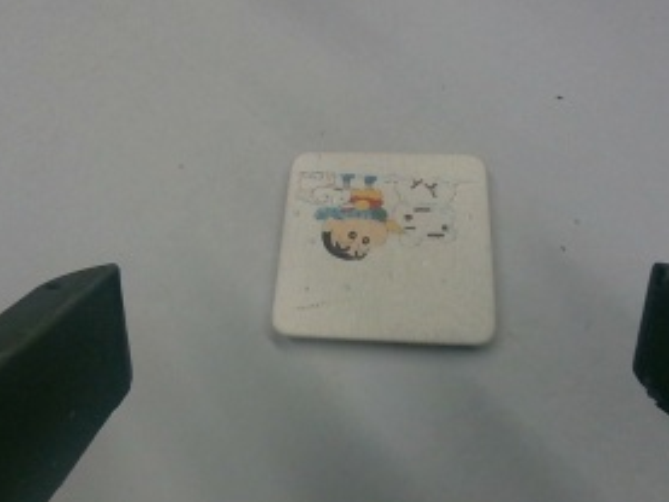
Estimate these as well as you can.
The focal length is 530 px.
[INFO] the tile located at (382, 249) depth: 14.4 centimetres.
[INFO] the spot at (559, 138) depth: 16.3 centimetres.
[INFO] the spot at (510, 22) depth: 18.6 centimetres.
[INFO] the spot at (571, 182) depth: 15.6 centimetres.
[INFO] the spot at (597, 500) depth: 11.9 centimetres.
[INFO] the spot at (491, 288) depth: 13.9 centimetres.
